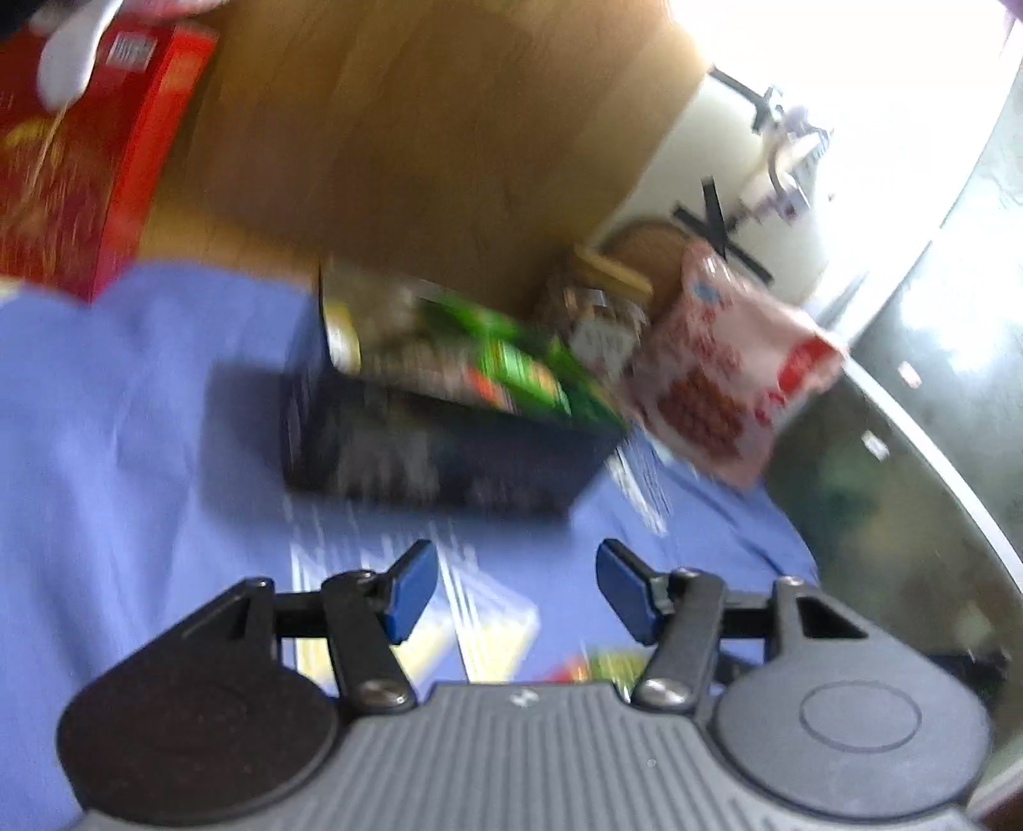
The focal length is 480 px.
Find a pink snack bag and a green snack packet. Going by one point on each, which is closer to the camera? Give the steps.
Pink snack bag: pixel (719, 371), depth ≈ 49.6 cm
Green snack packet: pixel (506, 365), depth ≈ 32.5 cm
Comparison: 32.5 < 49.6
Answer: green snack packet
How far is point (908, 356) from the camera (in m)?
0.515
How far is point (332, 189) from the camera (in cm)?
34.9
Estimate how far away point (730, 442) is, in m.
0.522
